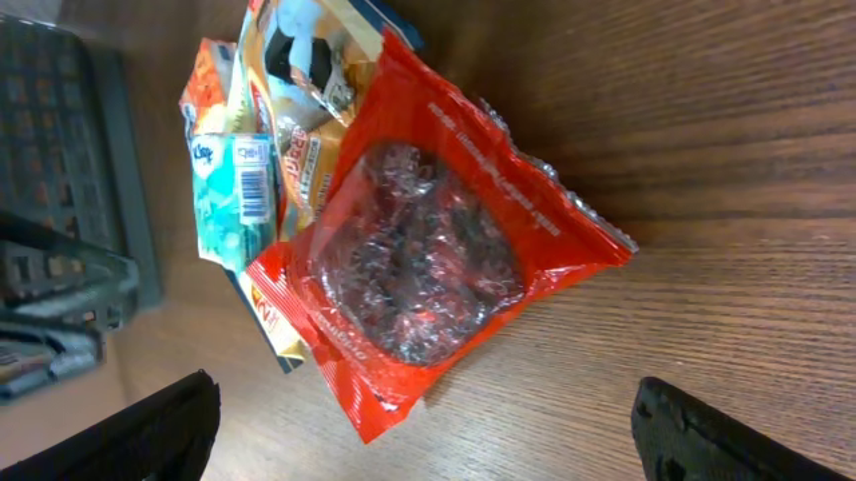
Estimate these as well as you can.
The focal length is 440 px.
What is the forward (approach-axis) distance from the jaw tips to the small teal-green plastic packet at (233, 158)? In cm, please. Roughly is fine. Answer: 15
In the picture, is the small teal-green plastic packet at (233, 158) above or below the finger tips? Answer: above
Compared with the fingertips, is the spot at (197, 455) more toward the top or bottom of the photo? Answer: bottom
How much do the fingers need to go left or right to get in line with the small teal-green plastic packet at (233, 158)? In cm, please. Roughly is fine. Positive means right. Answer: -10
